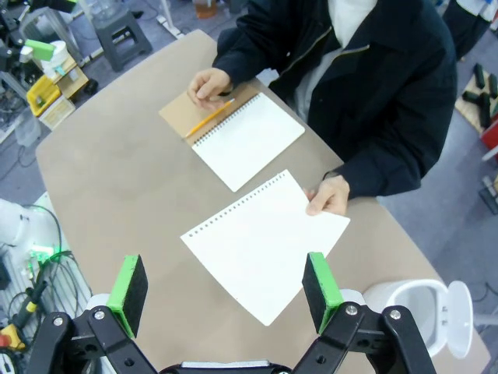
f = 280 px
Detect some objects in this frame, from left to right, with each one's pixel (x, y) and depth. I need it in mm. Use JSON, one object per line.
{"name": "yellow plastic container", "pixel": [44, 92], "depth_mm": 1609}
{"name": "white bucket", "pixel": [61, 54], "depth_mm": 1409}
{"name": "gray plastic stool", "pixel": [106, 30], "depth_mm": 1482}
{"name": "spiral notebook", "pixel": [244, 139], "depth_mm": 602}

